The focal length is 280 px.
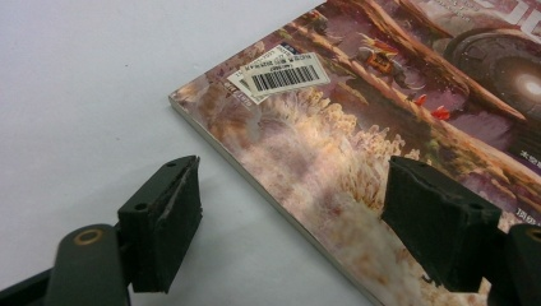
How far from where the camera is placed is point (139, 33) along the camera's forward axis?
5.50 inches

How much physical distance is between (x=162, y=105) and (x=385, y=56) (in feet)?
0.394

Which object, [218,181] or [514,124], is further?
[514,124]

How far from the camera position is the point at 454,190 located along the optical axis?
72mm

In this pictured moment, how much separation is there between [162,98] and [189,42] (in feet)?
0.123

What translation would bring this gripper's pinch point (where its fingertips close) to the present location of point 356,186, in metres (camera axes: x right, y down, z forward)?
(0.026, 0.007, 0.002)

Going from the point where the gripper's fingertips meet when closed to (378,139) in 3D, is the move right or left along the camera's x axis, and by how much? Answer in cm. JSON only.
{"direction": "right", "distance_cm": 4.0}

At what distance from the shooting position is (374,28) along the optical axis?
16.2cm

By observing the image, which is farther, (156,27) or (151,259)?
(156,27)

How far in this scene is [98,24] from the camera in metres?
0.138

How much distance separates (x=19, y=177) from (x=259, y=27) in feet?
0.425

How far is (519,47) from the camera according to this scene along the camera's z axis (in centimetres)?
17.6

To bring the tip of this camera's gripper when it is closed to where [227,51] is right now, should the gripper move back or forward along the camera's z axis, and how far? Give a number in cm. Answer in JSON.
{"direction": "forward", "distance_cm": 3.0}

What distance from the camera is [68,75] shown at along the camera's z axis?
122 mm

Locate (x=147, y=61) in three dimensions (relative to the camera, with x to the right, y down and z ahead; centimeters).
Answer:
(-5.9, -4.4, 13.2)

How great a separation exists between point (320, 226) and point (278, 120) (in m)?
0.049

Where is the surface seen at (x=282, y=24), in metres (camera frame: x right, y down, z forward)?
(0.007, -0.074, 0.160)

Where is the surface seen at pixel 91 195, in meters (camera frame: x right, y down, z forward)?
(-0.066, 0.016, 0.101)

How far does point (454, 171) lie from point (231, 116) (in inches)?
3.79

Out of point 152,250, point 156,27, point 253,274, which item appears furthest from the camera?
point 156,27

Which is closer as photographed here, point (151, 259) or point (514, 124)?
point (151, 259)

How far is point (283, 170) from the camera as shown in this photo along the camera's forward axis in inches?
4.50

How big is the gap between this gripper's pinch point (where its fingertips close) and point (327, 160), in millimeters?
16

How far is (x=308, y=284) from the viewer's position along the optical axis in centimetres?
10.0

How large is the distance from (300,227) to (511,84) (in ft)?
0.502

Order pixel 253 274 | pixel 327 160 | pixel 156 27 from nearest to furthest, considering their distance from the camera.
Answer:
pixel 253 274 < pixel 327 160 < pixel 156 27

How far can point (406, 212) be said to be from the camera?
0.083 m
